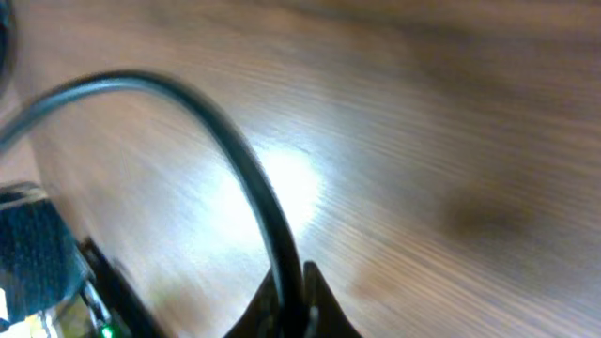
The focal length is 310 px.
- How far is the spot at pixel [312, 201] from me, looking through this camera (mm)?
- 131 mm
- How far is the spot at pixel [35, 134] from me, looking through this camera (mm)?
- 629 mm
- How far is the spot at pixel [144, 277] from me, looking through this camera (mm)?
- 327 mm
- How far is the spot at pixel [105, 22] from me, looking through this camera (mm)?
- 241 mm
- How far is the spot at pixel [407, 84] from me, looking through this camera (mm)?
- 93 mm
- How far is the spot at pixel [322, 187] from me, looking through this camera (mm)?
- 125 mm
